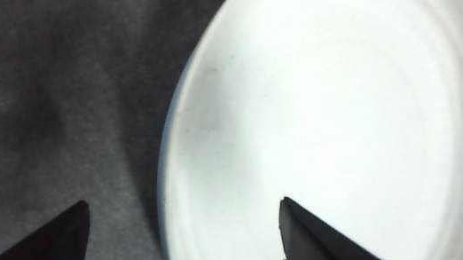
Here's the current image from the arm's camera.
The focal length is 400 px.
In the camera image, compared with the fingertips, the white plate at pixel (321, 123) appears higher.
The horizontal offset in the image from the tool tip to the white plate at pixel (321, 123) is 6.3 centimeters to the right.
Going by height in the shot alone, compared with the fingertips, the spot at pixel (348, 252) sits lower.
